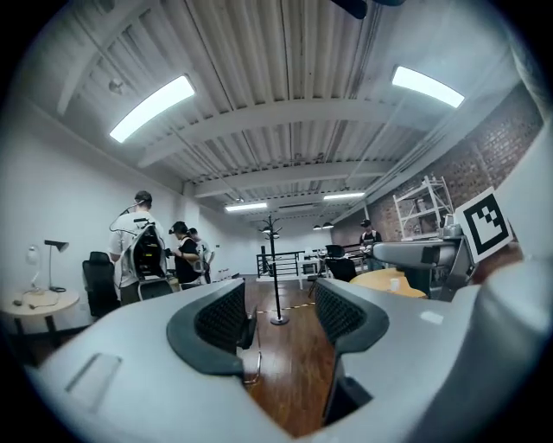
<question>Estimate, in the real 3D scene, the distance from pixel (223, 124) to pixel (295, 143). Answer in meters. Number only.</question>
<answer>1.26</answer>
<question>At what distance from the camera does pixel (314, 186) appear? Answer in meters. Number only.</question>
<answer>3.96</answer>
<question>Please estimate how far pixel (314, 186) lies from pixel (217, 140). Answer in meters. Number only.</question>
<answer>3.02</answer>
<question>How far away does pixel (207, 222) sit from the point where this was shot? Answer in meters. Number only.</question>
<answer>3.83</answer>
<question>Which is closest to the camera between pixel (373, 219) and pixel (217, 140)?</question>
<answer>pixel (217, 140)</answer>
<question>What depth would a depth sensor at the camera report for pixel (295, 143)? Answer in meters. Number only.</question>
<answer>2.13</answer>
<question>Depth of pixel (223, 124) from the viewer? Answer in meters. Number only.</question>
<answer>1.39</answer>
